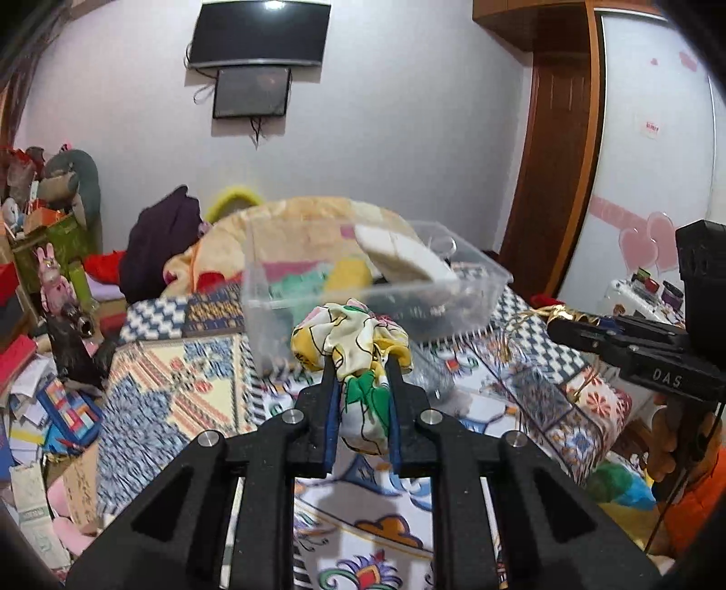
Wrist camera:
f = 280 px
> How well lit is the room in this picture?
Fairly bright and evenly lit.
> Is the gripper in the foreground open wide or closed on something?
It is closed on a piece of colorful patterned fabric.
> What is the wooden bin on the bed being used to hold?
The bin on the bed is clear plastic rather than wooden, and it holds assorted soft-looking items.
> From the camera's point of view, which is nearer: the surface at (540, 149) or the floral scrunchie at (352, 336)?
The closer one is the floral scrunchie at (352, 336).
